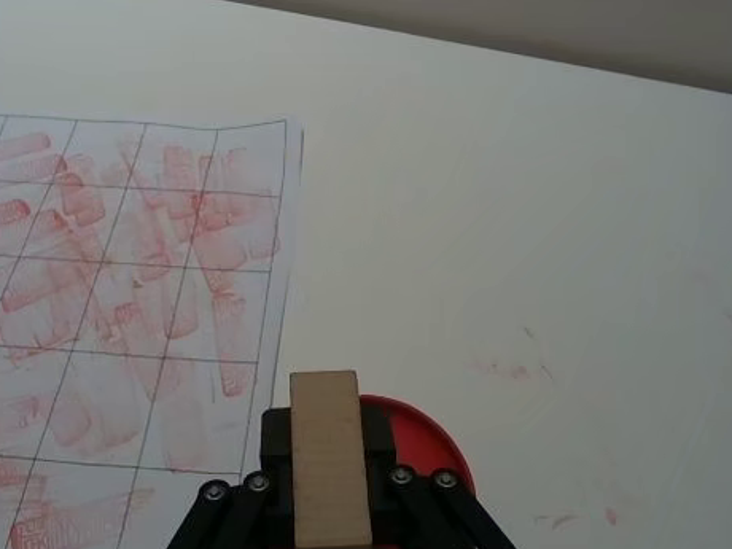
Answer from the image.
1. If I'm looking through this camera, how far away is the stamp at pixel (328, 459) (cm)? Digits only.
14.3
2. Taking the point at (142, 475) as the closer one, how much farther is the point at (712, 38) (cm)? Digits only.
14.0
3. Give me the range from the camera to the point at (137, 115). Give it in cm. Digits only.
27.6
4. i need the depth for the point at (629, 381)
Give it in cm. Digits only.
22.8
